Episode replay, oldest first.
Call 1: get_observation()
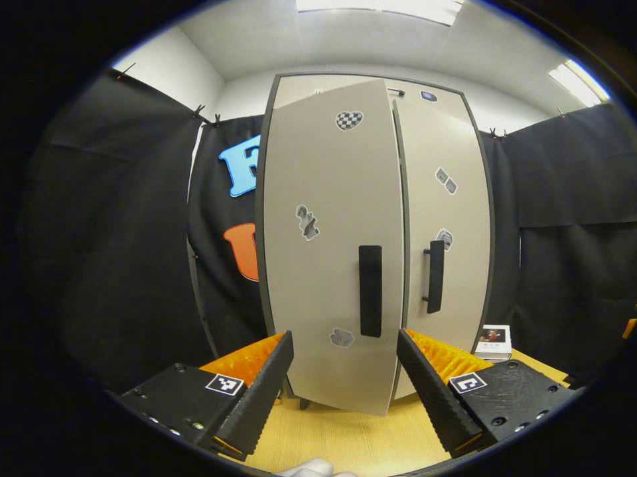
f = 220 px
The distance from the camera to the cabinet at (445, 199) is 33 centimetres.
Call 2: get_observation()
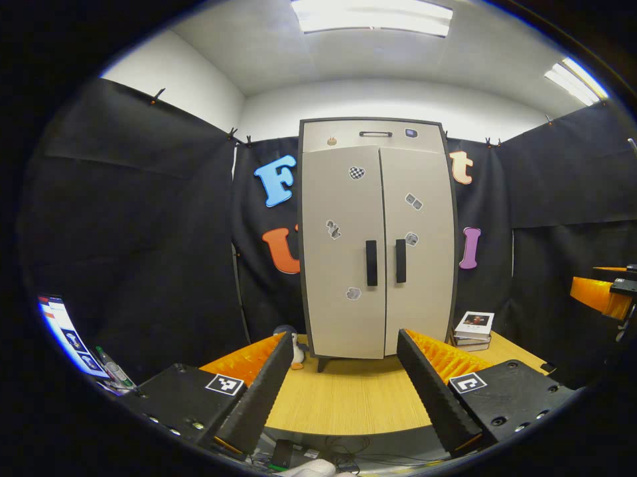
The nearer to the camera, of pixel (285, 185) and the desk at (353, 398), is the desk at (353, 398).
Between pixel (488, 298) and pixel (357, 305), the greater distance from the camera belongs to pixel (488, 298).
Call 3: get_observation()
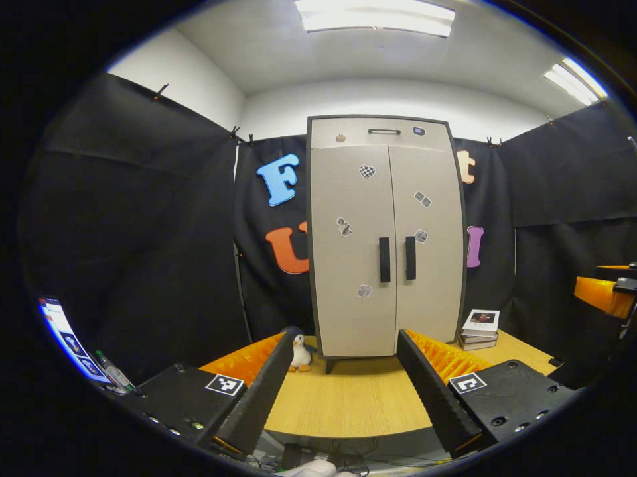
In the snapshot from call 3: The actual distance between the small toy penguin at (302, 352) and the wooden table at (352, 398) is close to 32 centimetres.
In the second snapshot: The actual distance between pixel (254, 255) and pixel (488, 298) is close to 159 centimetres.
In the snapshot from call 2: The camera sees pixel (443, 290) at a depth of 60 centimetres.
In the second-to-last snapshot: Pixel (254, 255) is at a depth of 130 centimetres.
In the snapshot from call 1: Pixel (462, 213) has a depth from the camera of 34 centimetres.
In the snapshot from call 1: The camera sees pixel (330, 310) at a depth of 36 centimetres.
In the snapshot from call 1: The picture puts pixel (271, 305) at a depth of 41 centimetres.
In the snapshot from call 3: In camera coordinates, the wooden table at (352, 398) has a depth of 49 centimetres.
